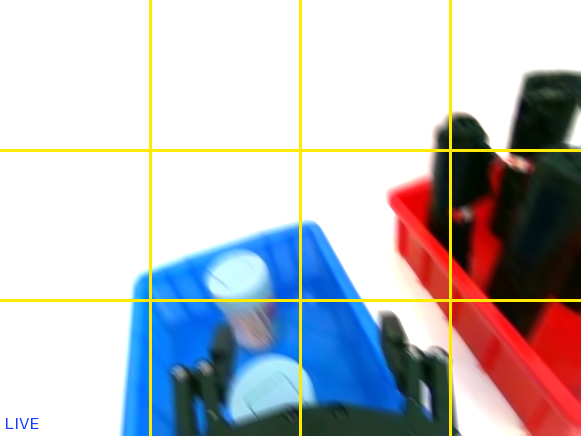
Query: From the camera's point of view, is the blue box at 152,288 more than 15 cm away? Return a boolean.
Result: true
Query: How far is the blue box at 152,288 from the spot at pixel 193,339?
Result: 6.1 cm
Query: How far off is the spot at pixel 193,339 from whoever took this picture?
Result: 32.9 cm
